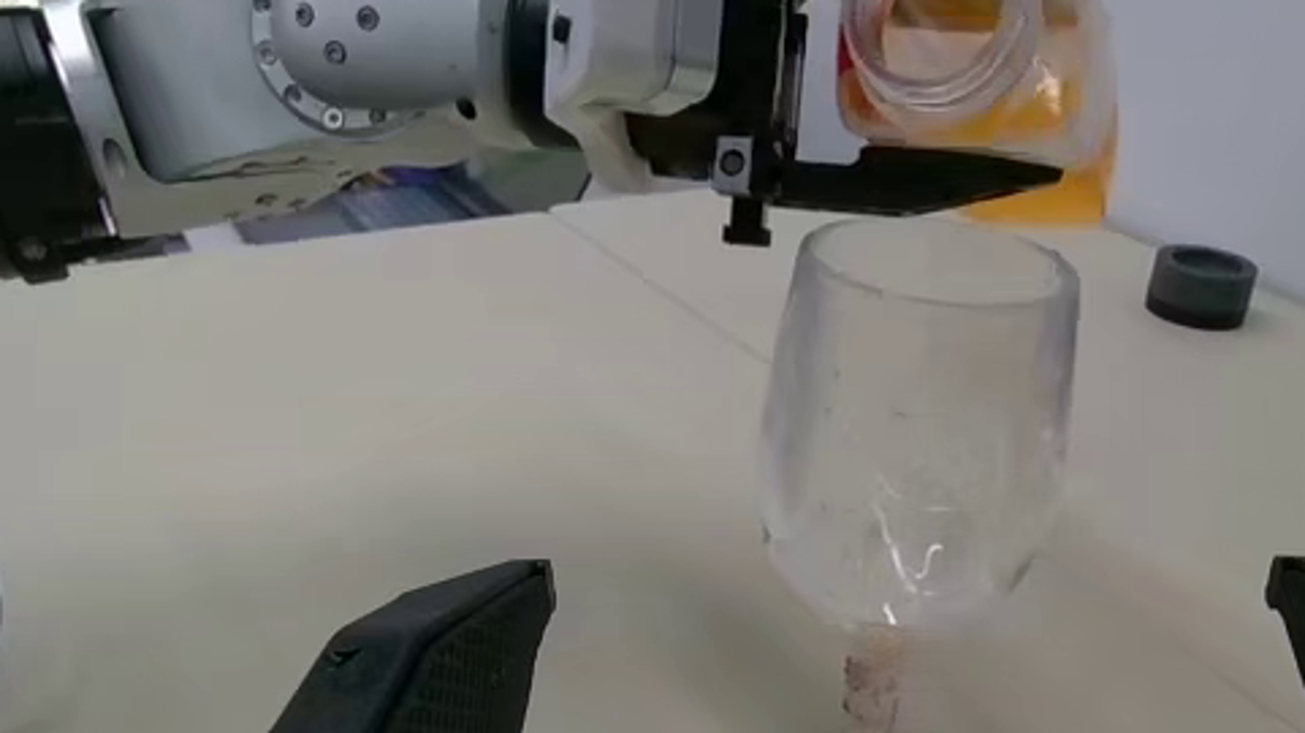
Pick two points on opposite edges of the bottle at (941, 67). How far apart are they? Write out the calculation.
True size ~ 5.9 cm
Endpoints: (839, 67), (1108, 67)
Size in the image = 1108 - 839 = 269 px
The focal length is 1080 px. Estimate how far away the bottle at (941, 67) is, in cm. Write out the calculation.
Distance from the camera = focal length * true size / size in the image = 1080 * 5.9 / 269 = 23.7 cm
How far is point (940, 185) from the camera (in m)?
0.248
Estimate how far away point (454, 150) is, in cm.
27.4
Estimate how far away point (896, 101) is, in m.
0.230
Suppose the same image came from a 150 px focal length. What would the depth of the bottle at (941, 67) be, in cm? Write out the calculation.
Distance from the camera = focal length * true size / size in the image = 150 * 5.9 / 269 = 3.3 cm
